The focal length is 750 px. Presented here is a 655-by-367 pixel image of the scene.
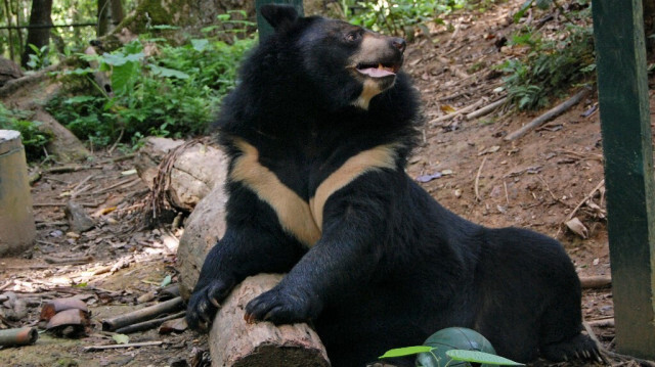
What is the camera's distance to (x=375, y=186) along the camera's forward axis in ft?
10.9

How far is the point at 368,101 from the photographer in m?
3.59

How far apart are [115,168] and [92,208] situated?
1195 millimetres

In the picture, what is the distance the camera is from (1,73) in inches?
411

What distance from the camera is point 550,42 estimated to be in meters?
7.10

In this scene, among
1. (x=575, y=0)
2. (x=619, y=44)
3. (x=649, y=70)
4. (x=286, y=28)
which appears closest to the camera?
(x=619, y=44)

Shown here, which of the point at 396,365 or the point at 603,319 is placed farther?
the point at 603,319

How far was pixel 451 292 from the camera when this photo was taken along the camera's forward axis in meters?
3.74

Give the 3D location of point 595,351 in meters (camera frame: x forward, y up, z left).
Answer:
(3.63, -0.81, -1.29)

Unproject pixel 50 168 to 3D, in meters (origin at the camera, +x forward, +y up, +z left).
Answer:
(8.83, 0.18, 3.25)

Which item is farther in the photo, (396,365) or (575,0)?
(575,0)

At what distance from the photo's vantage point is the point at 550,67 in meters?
6.68

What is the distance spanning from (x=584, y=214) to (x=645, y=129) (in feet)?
7.18

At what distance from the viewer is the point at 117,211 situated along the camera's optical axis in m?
7.36

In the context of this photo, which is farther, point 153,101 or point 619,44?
point 153,101

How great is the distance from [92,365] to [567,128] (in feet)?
13.7

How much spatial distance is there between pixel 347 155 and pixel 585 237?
2.46 metres

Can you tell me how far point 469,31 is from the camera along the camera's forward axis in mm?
9547

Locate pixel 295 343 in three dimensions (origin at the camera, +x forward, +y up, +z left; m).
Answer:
(2.81, -0.60, 0.12)

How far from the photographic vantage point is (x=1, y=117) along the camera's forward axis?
340 inches

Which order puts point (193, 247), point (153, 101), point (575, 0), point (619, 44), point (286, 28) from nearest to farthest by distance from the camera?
point (619, 44) < point (286, 28) < point (193, 247) < point (575, 0) < point (153, 101)

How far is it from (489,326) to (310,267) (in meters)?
1.18

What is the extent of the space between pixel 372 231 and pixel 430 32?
7311 millimetres
